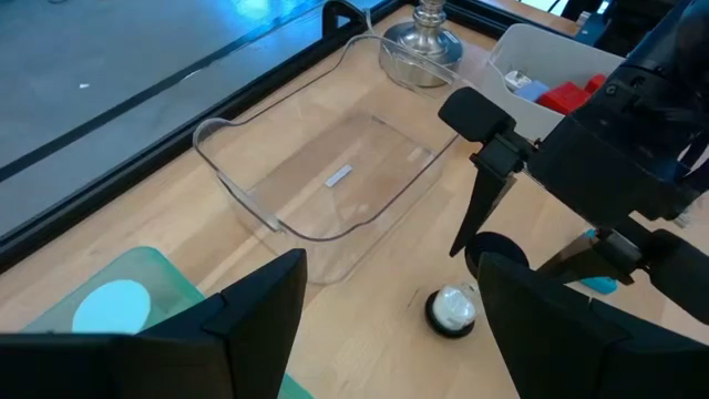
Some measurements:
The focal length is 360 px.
The pale disc, left or right of the fingertips, and how much?

Left 6.5 in.

up or down in the picture so the gripper points at the pale disc

Down.

How far forward along the approach axis does the pale disc sit relative to the gripper's fingertips?

3.5 in.

